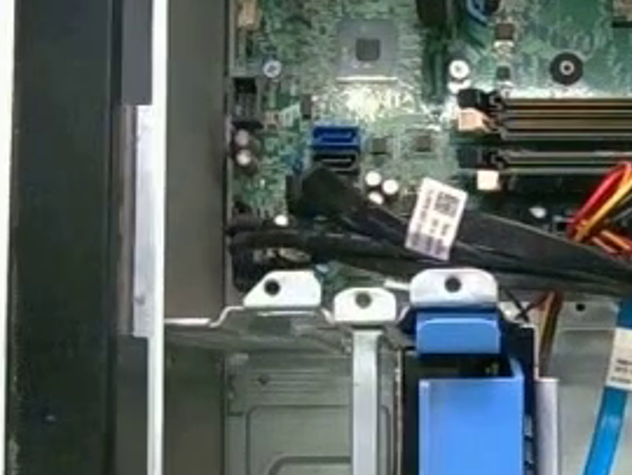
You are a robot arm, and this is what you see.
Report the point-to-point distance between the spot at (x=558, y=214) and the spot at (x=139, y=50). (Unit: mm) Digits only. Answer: 178
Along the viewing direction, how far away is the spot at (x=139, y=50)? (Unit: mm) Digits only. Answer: 189
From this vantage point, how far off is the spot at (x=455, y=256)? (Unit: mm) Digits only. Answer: 259
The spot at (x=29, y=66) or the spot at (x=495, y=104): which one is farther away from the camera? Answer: spot at (x=495, y=104)
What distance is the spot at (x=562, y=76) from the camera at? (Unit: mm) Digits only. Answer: 333
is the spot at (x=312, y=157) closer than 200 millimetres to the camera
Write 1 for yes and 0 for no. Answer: 0
